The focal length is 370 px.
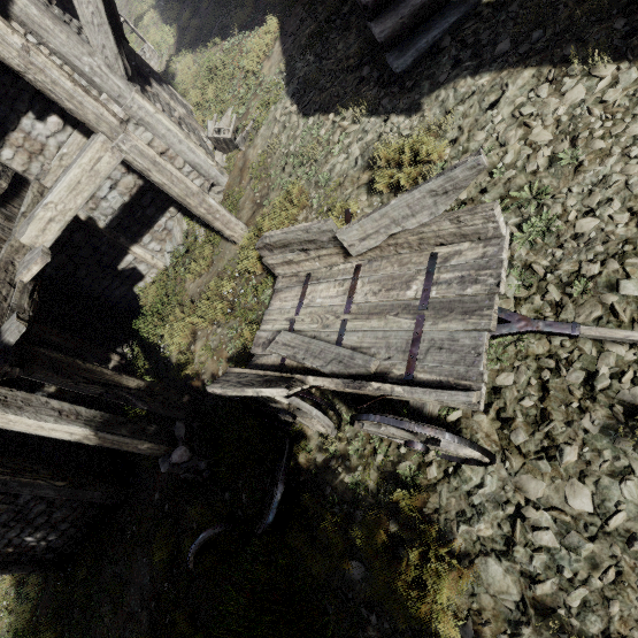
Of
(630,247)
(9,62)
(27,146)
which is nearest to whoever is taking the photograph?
(630,247)

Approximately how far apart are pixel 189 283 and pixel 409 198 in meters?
6.39

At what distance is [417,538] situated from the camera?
3.24 m

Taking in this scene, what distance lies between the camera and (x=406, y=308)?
346cm

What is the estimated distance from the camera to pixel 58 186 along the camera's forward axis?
231 inches

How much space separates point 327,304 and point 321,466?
1970 mm

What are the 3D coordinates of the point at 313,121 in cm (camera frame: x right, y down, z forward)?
(-10, -375, 722)

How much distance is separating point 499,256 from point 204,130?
9.90 metres

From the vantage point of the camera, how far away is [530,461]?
307 cm

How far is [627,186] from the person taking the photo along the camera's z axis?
11.0ft

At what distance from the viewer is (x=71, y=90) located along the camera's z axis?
17.4 feet

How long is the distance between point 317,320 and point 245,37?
10799 millimetres

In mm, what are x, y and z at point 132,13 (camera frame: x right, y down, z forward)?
(-10763, -17655, 22546)

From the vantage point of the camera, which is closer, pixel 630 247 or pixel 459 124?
pixel 630 247

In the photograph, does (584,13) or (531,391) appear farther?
(584,13)

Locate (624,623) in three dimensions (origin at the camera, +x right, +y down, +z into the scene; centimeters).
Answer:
(212, 212, 240)

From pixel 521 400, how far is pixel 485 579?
156cm

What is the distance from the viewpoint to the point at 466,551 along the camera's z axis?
10.3 feet

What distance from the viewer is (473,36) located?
524 cm

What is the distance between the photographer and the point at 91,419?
4.32m

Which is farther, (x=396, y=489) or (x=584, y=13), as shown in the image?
(x=584, y=13)

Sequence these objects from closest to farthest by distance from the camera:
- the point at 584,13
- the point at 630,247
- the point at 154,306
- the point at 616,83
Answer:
1. the point at 630,247
2. the point at 616,83
3. the point at 584,13
4. the point at 154,306

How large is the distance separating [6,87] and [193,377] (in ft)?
19.5
